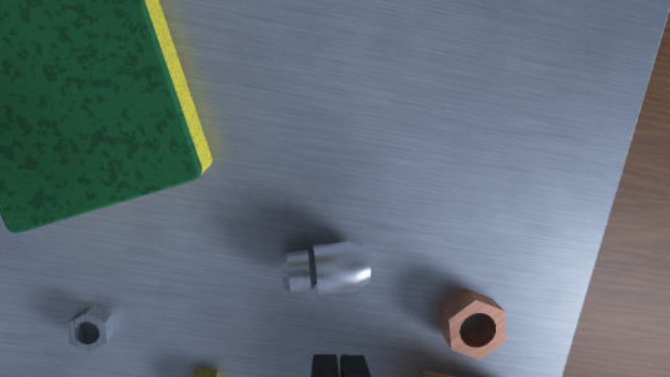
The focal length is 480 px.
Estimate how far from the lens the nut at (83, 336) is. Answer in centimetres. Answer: Somewhere near 21.2 cm.
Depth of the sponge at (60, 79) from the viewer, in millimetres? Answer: I'd say 163 mm.
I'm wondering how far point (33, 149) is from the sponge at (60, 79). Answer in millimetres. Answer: Somewhere around 27 mm.
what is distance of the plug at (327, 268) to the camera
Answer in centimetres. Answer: Maybe 20.1 cm.
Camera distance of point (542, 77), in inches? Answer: 8.5 in, roughly.
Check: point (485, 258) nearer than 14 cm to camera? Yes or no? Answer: no
